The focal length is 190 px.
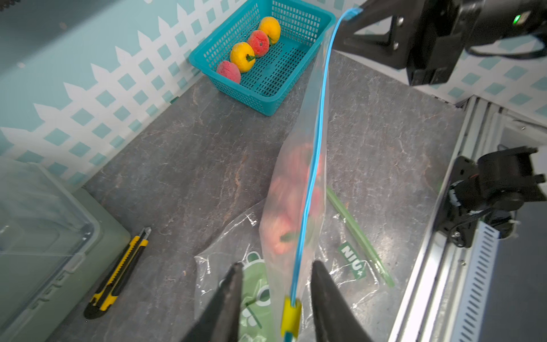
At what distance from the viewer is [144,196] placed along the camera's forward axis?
446 millimetres

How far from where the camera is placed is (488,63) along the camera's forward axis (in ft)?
1.59

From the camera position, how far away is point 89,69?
402 mm

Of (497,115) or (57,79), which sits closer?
(57,79)

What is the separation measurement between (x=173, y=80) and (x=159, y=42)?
102 mm

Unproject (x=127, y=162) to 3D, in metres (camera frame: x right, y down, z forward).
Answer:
(-0.374, -0.009, 0.481)

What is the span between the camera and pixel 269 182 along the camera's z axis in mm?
458

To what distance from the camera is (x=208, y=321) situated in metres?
0.06

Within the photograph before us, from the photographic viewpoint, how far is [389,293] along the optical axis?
0.37 meters

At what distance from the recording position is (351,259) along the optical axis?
389 millimetres

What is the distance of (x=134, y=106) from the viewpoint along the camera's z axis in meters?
0.52

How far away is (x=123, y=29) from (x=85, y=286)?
0.49 m

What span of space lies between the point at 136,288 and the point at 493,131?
0.91 m

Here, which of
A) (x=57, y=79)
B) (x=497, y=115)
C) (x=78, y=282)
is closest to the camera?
(x=78, y=282)

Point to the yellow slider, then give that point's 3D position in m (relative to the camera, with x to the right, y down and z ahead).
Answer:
(291, 315), at (0.007, 0.065, 0.088)

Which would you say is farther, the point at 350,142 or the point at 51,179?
the point at 350,142

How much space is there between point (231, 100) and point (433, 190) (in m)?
0.56

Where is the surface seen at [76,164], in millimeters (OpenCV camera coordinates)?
(-485, -3, 463)
